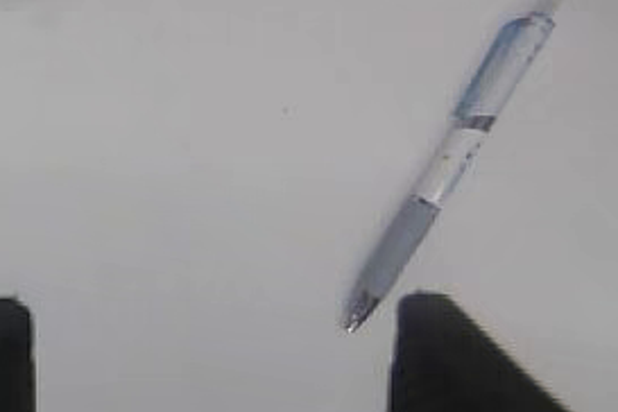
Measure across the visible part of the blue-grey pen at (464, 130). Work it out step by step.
True size ~ 14.3 cm
Edges: (346, 326), (541, 5)
Size in pixels = sqrt((541 - 346)**2 + (326 - 5)**2) = 376 px
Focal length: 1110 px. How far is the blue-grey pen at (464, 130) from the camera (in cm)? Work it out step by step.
Distance from the camera = focal length * true size / size in pixels = 1110 * 14.3 / 376 = 42.2 cm
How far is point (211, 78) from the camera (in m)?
0.426
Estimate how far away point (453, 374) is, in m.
0.098
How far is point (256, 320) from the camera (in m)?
0.417
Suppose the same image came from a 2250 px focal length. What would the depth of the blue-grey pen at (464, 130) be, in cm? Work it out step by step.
Distance from the camera = focal length * true size / size in pixels = 2250 * 14.3 / 376 = 85.6 cm
